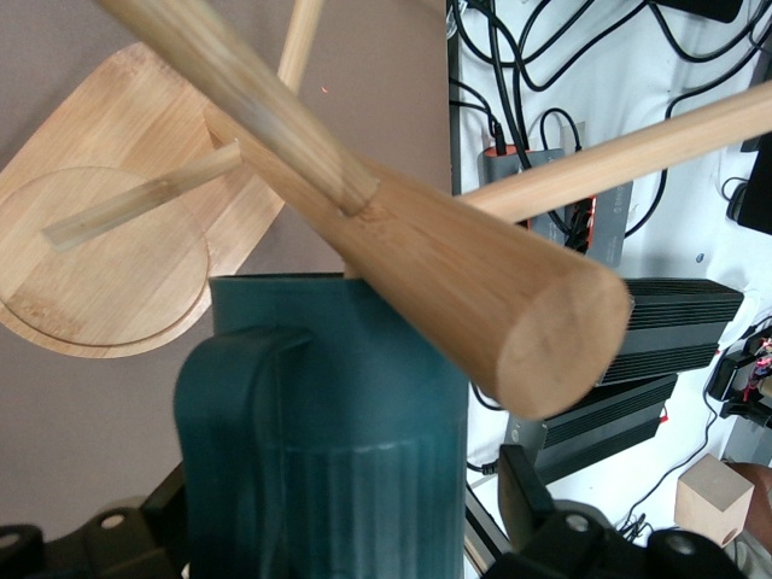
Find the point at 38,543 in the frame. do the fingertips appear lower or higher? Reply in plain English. In the frame, the fingertips appear higher than the point at 38,543.
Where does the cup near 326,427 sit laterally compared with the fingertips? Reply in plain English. Relative to the jaws, the side-to-side position of the cup near 326,427 is 0.3cm to the left.
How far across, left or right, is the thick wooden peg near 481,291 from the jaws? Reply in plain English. Compared with the fingertips, the thick wooden peg near 481,291 sits off to the side by 2.3cm to the right.
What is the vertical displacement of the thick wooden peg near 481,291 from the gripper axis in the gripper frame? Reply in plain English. Relative to where the jaws point in the wrist view, the thick wooden peg near 481,291 is 7.1cm up.
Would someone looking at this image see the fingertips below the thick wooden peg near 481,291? Yes.
